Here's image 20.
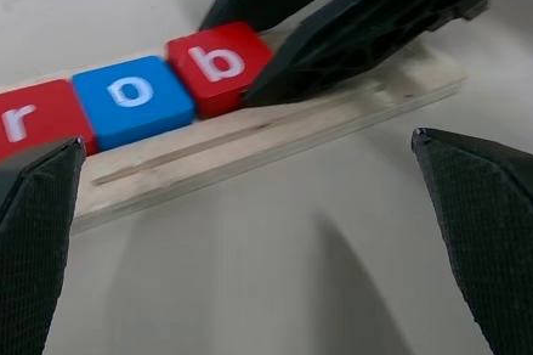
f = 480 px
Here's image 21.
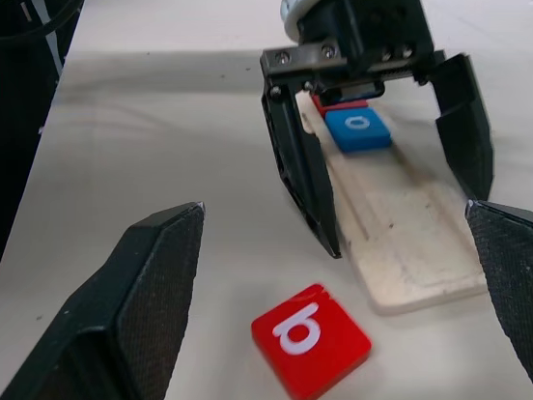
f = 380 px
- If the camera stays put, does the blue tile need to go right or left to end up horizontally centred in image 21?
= left
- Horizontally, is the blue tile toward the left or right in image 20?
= left
